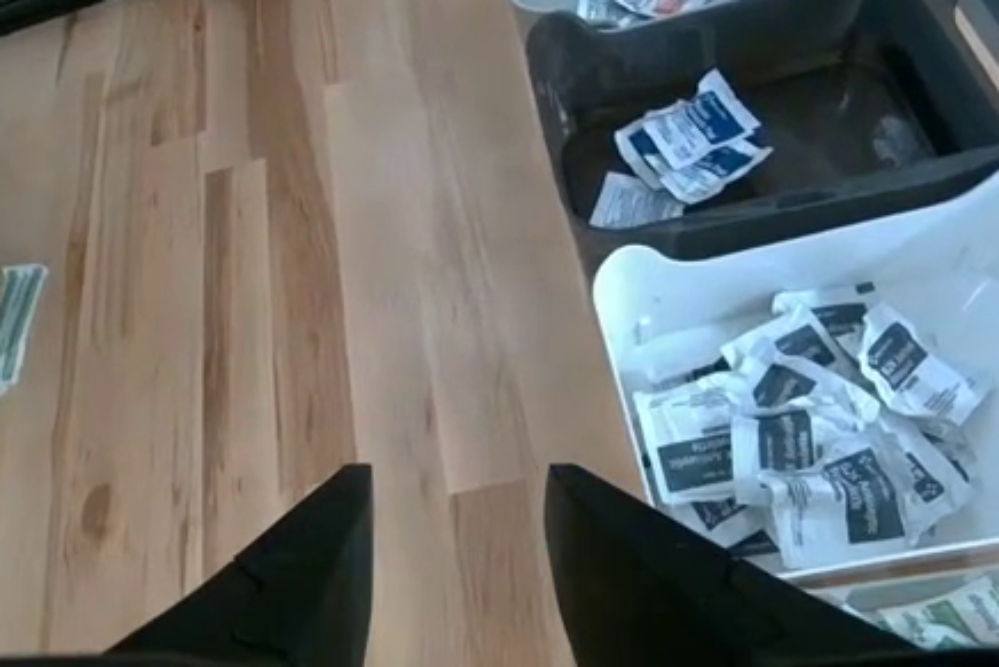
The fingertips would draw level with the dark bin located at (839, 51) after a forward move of 0.338 metres.
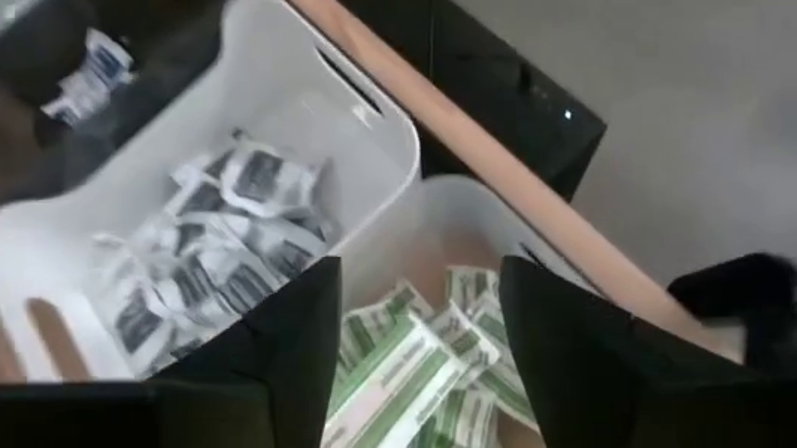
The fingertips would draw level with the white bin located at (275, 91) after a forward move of 0.205 metres.
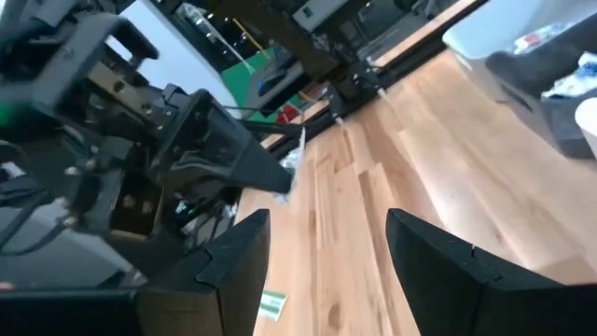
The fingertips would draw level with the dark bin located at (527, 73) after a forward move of 0.279 metres.
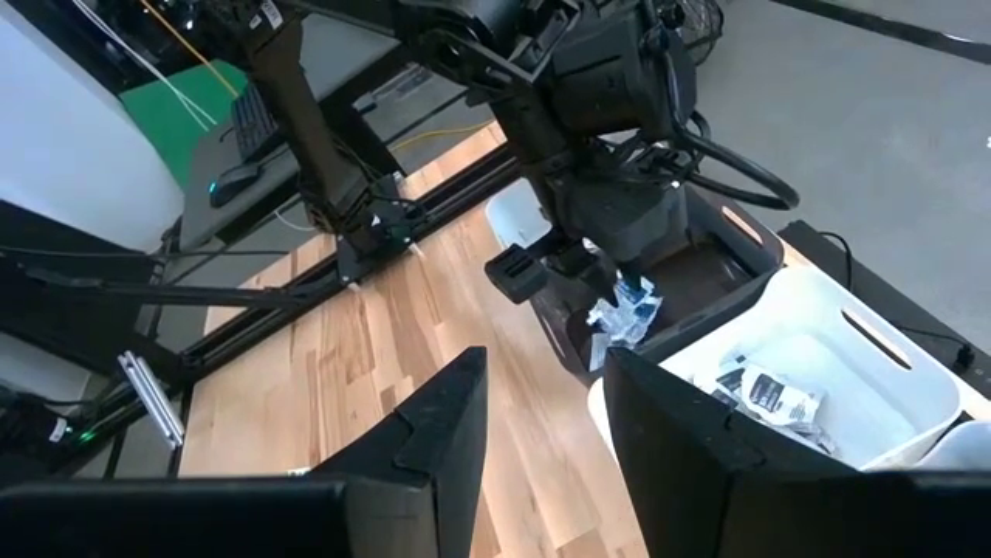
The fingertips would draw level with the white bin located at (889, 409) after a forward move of 0.200 metres.
